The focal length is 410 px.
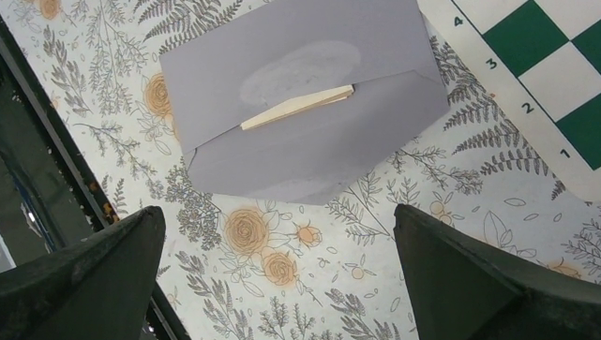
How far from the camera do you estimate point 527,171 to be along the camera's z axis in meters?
0.274

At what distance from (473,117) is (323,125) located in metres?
0.106

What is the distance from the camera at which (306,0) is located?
317mm

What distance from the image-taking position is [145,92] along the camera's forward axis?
37.1 centimetres

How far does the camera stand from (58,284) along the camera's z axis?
0.256 ft

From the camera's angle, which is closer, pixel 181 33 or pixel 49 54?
pixel 181 33

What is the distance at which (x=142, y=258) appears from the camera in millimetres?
124

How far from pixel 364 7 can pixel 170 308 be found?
312 millimetres

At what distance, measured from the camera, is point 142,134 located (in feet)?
1.227

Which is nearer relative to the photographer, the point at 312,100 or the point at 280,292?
the point at 312,100

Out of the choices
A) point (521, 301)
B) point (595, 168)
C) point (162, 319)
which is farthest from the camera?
point (162, 319)

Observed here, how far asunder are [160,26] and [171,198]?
15.8 centimetres

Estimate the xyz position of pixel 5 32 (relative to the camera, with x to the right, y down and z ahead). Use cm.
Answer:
(-33.0, -15.4, 43.0)

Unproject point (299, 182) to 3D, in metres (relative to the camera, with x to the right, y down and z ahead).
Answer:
(-0.001, 0.010, 0.324)

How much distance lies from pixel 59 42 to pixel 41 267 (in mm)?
403

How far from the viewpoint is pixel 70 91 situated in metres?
0.401

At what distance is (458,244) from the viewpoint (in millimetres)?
103

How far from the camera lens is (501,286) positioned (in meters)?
0.080

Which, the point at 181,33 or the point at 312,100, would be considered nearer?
the point at 312,100

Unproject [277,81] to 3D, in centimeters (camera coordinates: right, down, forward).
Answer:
(-1.9, -7.0, 32.1)

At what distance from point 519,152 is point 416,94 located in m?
0.078

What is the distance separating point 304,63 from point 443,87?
104 mm

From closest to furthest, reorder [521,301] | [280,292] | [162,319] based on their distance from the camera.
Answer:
[521,301], [280,292], [162,319]
